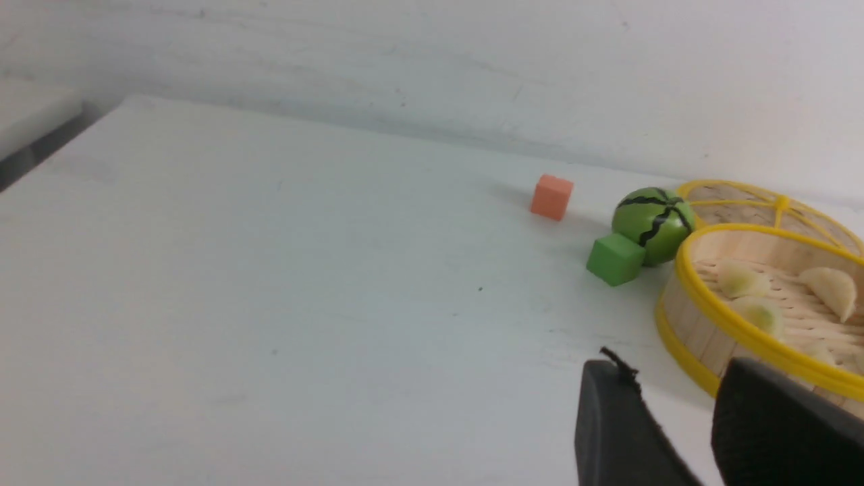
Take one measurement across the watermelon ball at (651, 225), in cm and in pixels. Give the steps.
Real span ≈ 6.1 cm
Opposite edges: (633, 241), (682, 198)
Apparent span = √((682 - 633)² + (241 - 198)²) = 65 px
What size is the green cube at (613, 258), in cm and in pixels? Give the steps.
Real span ≈ 4.7 cm
Opposite edges: (593, 248), (638, 271)
Apparent span = √((638 - 593)² + (271 - 248)²) = 51 px
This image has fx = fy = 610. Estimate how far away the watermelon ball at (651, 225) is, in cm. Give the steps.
Distance = focal length · real span / apparent span = 610 · 6.1 / 65 = 57.2 cm
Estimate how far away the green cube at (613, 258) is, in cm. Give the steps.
Distance = focal length · real span / apparent span = 610 · 4.7 / 51 = 56.2 cm
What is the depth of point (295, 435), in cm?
35.3
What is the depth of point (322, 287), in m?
0.478
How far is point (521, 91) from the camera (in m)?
0.790
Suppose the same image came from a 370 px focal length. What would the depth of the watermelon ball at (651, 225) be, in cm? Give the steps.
Distance = focal length · real span / apparent span = 370 · 6.1 / 65 = 34.7 cm
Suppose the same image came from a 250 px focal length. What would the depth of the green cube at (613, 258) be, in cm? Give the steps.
Distance = focal length · real span / apparent span = 250 · 4.7 / 51 = 23.0 cm
